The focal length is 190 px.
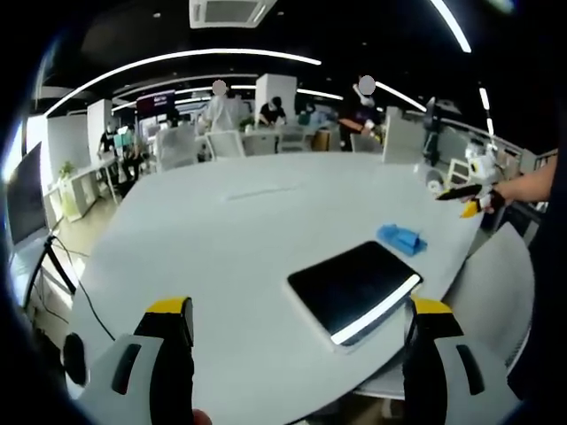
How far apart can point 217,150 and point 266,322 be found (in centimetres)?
203.6

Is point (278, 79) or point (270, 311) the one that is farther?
point (278, 79)

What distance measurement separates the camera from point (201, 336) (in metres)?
0.198

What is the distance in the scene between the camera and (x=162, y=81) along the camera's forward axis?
3184mm

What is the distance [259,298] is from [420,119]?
22.837 ft

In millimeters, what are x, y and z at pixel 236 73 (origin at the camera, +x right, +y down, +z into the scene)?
(-1640, -4133, 4125)

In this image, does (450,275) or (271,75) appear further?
(271,75)

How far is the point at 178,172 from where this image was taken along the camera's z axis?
2.901ft

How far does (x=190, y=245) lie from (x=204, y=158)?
2.462 metres

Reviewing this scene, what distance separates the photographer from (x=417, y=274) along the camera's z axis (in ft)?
0.999

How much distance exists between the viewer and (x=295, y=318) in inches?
9.58

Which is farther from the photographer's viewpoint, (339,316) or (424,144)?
(424,144)

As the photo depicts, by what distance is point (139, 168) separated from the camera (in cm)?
326.7

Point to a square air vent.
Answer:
(229, 12)

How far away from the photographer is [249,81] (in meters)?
4.957

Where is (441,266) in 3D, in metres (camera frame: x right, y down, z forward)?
(0.342, 0.117, 0.324)

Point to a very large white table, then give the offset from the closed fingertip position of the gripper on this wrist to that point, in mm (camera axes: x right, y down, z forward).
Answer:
(239, 239), offset (-116, 0, 278)

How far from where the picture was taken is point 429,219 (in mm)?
522

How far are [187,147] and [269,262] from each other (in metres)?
2.055

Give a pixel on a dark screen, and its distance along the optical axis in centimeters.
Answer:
(161, 101), 182.0 centimeters
